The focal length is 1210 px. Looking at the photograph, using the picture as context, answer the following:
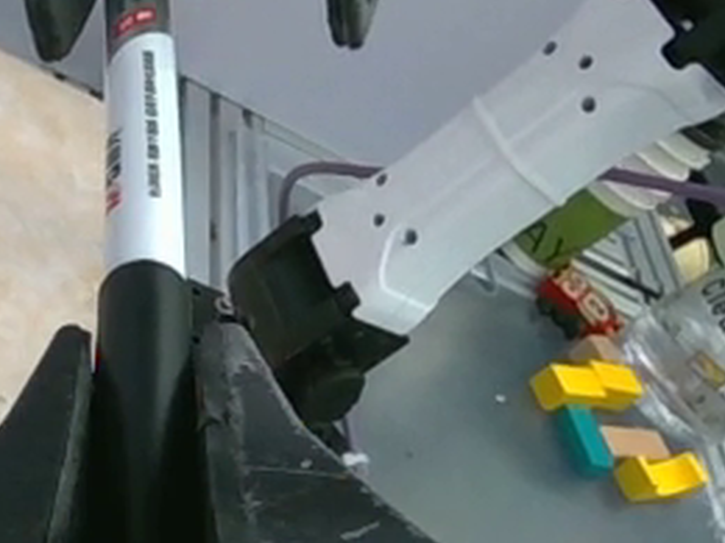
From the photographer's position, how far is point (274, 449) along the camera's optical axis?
0.360 ft

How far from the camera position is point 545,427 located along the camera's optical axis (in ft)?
3.076

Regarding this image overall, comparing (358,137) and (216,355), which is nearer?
(216,355)

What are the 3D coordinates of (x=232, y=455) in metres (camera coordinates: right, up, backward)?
(-0.012, -0.016, -0.109)

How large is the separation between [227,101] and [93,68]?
115 mm

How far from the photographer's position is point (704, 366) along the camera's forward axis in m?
1.012

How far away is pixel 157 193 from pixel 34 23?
45 millimetres

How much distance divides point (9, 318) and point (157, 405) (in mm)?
556

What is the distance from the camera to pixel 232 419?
120 mm

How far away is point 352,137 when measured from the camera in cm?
97.8

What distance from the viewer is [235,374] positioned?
13.3 centimetres

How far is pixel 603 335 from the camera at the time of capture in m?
1.061

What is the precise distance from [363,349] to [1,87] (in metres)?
0.329

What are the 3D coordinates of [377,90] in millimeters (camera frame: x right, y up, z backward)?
(8, 141, -944)

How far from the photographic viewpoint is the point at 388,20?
89.7 centimetres

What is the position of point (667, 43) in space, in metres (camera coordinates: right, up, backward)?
(0.124, 0.096, -0.527)

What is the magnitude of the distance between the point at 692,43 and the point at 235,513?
1.509ft

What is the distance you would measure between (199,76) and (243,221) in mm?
139

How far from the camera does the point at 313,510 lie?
95mm
